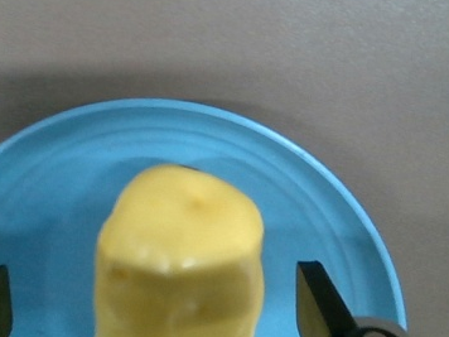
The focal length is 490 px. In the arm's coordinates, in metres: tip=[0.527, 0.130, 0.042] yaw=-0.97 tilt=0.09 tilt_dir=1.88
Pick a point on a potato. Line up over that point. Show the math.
Potato: pixel (180, 292)
Where the gripper would land: (155, 282)
Gap right in the picture: about 0.010 m
Gap up in the picture: about 0.002 m
Picture right, in the arm's axes = (cos(yaw), sin(yaw)) = (cos(-0.97), sin(-0.97)) = (0.565, -0.825)
Picture up, in the arm's axes = (-sin(yaw), cos(yaw)) = (0.825, 0.565)
Move = gap right * picture right + gap up * picture up = 0.010 * (0.565, -0.825) + 0.002 * (0.825, 0.565) = (0.007, -0.007) m
Target = tip + move = (0.527, 0.130) + (0.007, -0.007) = (0.534, 0.123) m
Distance to move = sqrt(0.007^2 + (-0.007)^2) = 0.010 m
Already lined up (within 0.02 m)? 0.010 < 0.02, so yes
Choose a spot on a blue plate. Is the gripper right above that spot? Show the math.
Blue plate: pixel (32, 203)
Where the gripper would land: (155, 282)
Gap right in the picture: about -0.056 m
Gap up in the picture: about 0.016 m
Picture right, in the arm's axes = (cos(yaw), sin(yaw)) = (cos(-0.97), sin(-0.97)) = (0.565, -0.825)
Picture up, in the arm's axes = (-sin(yaw), cos(yaw)) = (0.825, 0.565)
Move = gap right * picture right + gap up * picture up = -0.056 * (0.565, -0.825) + 0.016 * (0.825, 0.565) = (-0.018, 0.055) m
Target = tip + move = (0.527, 0.130) + (-0.018, 0.055) = (0.509, 0.185) m
Distance to move = sqrt((-0.018)^2 + 0.055^2) = 0.058 m
Lined up (within 0.02 m)? 0.058 >= 0.02, so no
